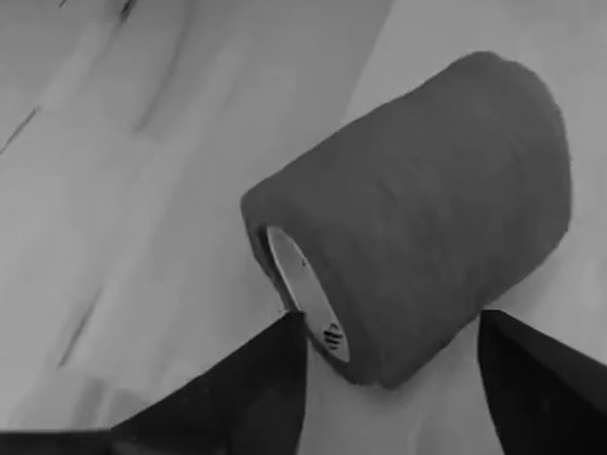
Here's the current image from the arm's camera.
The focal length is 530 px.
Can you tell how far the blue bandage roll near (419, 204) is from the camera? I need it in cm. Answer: 9.3 centimetres or so.
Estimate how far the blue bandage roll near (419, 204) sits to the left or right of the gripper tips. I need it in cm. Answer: About 0.2 centimetres right, I think.
